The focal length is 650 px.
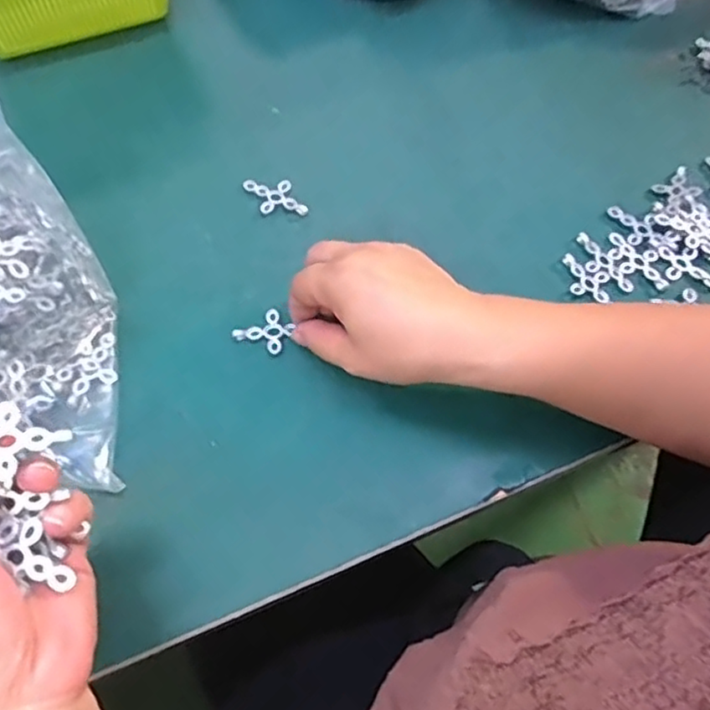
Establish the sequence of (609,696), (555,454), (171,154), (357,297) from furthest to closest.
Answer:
(171,154), (555,454), (357,297), (609,696)

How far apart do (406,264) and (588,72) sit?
0.941 feet

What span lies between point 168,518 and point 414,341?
16.1 centimetres

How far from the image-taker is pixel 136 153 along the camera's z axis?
1.478 feet

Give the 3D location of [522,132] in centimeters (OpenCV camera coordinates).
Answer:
(12.3, -16.6, 47.3)

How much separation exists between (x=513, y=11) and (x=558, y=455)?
370 millimetres

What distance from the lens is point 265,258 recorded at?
415 millimetres

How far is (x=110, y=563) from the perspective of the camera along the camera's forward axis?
336 mm

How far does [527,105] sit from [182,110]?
258mm

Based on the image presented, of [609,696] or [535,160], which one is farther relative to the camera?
[535,160]

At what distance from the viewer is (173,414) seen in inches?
14.44

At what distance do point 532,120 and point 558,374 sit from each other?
251mm

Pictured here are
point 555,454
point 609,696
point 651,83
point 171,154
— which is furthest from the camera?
point 651,83

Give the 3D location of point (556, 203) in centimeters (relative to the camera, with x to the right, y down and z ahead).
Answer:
(14.0, -10.7, 44.8)

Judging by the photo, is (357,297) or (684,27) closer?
(357,297)

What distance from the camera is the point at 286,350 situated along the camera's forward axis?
38.4cm

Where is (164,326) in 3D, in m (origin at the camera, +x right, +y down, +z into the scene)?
(-0.115, -0.019, 0.388)

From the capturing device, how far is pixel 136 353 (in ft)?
1.247

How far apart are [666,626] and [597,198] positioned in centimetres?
30.2

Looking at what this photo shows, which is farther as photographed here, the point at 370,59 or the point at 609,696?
the point at 370,59

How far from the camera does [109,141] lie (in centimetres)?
45.4

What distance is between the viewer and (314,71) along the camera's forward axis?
487 mm

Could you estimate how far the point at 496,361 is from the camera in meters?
0.314
